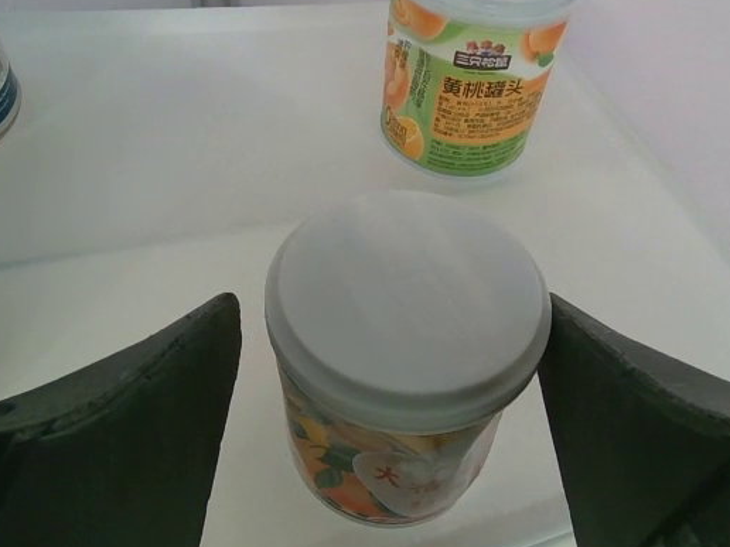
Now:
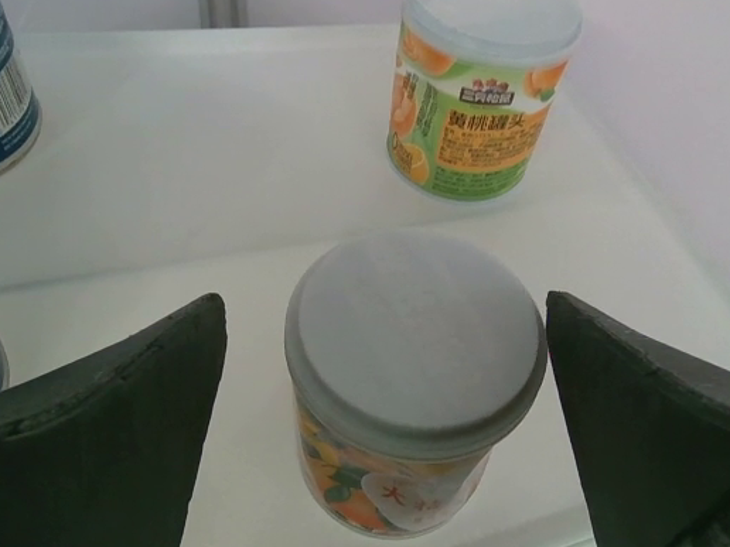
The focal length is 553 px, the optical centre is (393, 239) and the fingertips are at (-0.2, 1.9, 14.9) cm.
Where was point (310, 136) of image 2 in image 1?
[300, 114]
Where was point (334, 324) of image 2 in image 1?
[318, 287]
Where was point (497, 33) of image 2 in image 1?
out of view
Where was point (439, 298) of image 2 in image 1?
[433, 261]
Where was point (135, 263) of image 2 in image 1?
[113, 244]
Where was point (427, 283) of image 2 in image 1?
[420, 244]
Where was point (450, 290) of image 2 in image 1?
[445, 252]
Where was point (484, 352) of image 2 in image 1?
[483, 315]
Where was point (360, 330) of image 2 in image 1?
[346, 293]
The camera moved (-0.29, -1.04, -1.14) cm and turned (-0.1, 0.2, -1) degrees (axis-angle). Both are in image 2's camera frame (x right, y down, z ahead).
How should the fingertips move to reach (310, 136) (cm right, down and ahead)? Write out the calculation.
In image 1: (300, 114)
Lens distortion: small
With the camera's turn undone = (300, 114) rotated by (0.1, -0.2, 1) degrees = (300, 111)
Disparity in y = 111 - 136 = -25 px
Pixels from centre = 111 - 239 = -128 px
Depth = (focal length × move down - pixels from centre × move ahead) / disparity = (553 × (-1.04) - (-128) × (-1.14)) / (-25) = (-575.12 - 145.92) / (-25) = -721.04 / (-25) = 28.8 cm
Right of the camera = (x - centre x) × depth / focal length = (310 - 393) × 28.8 / 553 = -4.3 cm
Down from the camera = (y - centre y) × depth / focal length = (136 - 239) × 28.8 / 553 = -5.4 cm
Offset = (right, down, depth) - fingertips = (-4.3, -5.4, 28.8) - (-0.2, 1.9, 14.9) = (-4.1, -7.3, 13.9) cm
Would closing now pinch that exact spot? no
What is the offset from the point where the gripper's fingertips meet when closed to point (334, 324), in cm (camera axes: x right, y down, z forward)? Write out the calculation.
In image 1: (318, 287)
Lens distortion: small
With the camera's turn undone = (318, 287) rotated by (0.1, -0.2, 1) degrees = (315, 285)
Disparity in y = 285 - 324 = -39 px
Pixels from centre = 285 - 239 = 46 px
Depth = (focal length × move down - pixels from centre × move ahead) / disparity = (553 × (-1.04) - 46 × (-1.14)) / (-39) = (-575.12 - (-52.44)) / (-39) = -522.68 / (-39) = 13.4 cm
Right of the camera = (x - centre x) × depth / focal length = (334 - 393) × 13.4 / 553 = -1.4 cm
Down from the camera = (y - centre y) × depth / focal length = (324 - 239) × 13.4 / 553 = 2.1 cm
Offset = (right, down, depth) - fingertips = (-1.4, 2.1, 13.4) - (-0.2, 1.9, 14.9) = (-1.2, 0.2, -1.5) cm
Would closing now pinch that exact spot? maybe
